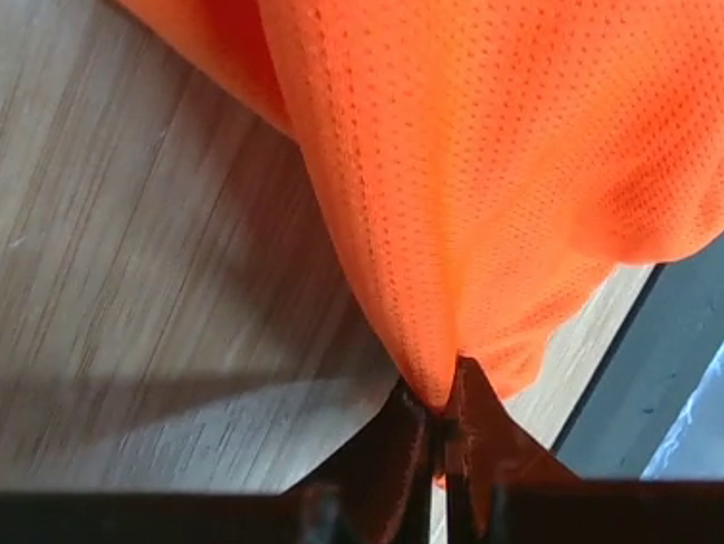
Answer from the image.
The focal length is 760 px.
Next, the distance between the spot at pixel column 467, row 177 and the spot at pixel column 427, row 164. Report lengths in centimeters.
1.6 cm.
Next, the distance between the spot at pixel column 603, row 450 and the spot at pixel column 87, row 371.
(A) 21.9 cm
(B) 13.8 cm
A
Next, the distance between the spot at pixel column 605, row 141 and the spot at pixel column 333, row 335.
(A) 12.0 cm
(B) 5.6 cm
B
I want to know how far the spot at pixel column 427, row 164 is from the camera.
(A) 18.5 cm
(B) 37.4 cm
(C) 4.6 cm
(D) 9.2 cm
D
Which one is deeper in the image, the spot at pixel column 467, row 177 or the spot at pixel column 603, row 450?
(A) the spot at pixel column 467, row 177
(B) the spot at pixel column 603, row 450
B
Does the spot at pixel column 87, row 371 lie farther from the camera than the spot at pixel column 333, row 335?
(A) No
(B) Yes
A
Please identify which of the spot at pixel column 605, row 141 and the spot at pixel column 446, row 85 is nearest the camera.
(A) the spot at pixel column 605, row 141
(B) the spot at pixel column 446, row 85
B
